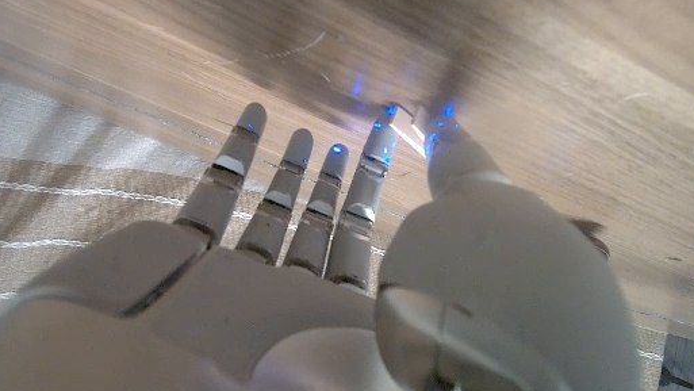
Query: In this picture, how far from the camera is the surface at 140,190?
(A) 107.5 centimeters
(B) 60.7 centimeters
Result: B
Query: In this picture, how far from the camera is the surface at 493,52?
(A) 5.0 centimeters
(B) 10.1 centimeters
Result: B
Query: In this picture, how far from the camera is the surface at 318,53?
(A) 7.4 centimeters
(B) 13.1 centimeters
(C) 23.1 centimeters
(D) 4.2 centimeters
Result: B
Query: In this picture, how far from the camera is the surface at 683,39?
(A) 5.1 centimeters
(B) 12.3 centimeters
(C) 7.9 centimeters
Result: C
Query: In this picture, how far from the camera is the surface at 248,33?
(A) 13.5 centimeters
(B) 8.2 centimeters
Result: A
Query: In this picture, how far from the camera is the surface at 73,103?
(A) 52.6 centimeters
(B) 75.4 centimeters
Result: A
Query: I want to know how far the surface at 248,33 is from the surface at 167,127.
(A) 172.5 centimeters
(B) 102.2 centimeters
(C) 60.6 centimeters
(D) 35.9 centimeters
Result: D
